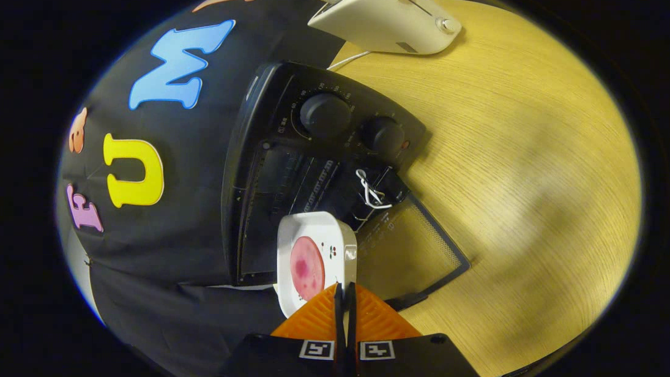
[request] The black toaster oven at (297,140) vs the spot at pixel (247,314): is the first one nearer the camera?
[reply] Yes
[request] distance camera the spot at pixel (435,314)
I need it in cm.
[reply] ~15.7cm
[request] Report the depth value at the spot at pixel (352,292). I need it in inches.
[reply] ~4.6in
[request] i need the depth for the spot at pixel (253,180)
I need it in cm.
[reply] ~15.3cm
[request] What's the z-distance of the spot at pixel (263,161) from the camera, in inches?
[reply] ~5.8in
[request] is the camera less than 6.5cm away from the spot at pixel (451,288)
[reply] No
